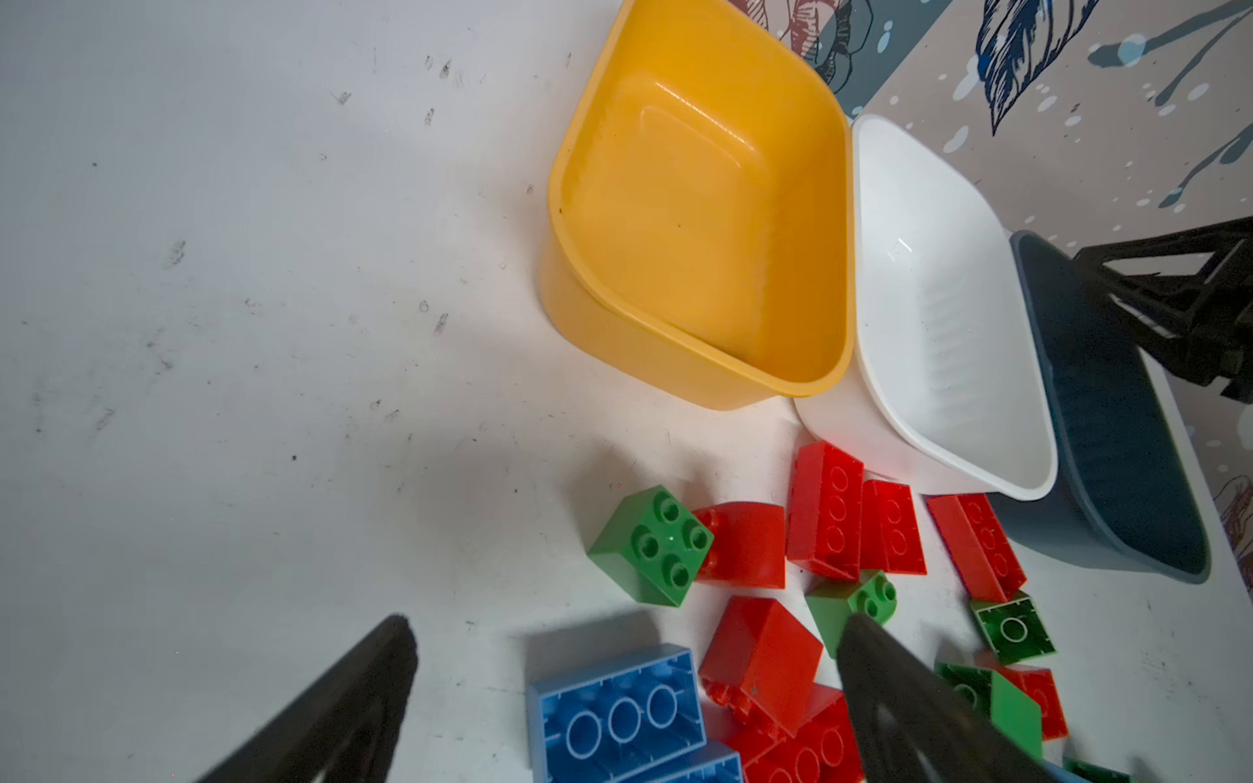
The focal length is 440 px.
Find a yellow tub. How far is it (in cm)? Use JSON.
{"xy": [698, 265], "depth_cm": 28.3}
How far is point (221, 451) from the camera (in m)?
0.158
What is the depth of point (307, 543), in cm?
16.0
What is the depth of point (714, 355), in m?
0.182
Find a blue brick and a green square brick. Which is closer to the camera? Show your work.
Blue brick: at (615, 719), depth ≈ 16.5 cm
Green square brick: at (1011, 626), depth ≈ 27.4 cm
Compare the depths: 16.5 < 27.4
Closer: blue brick
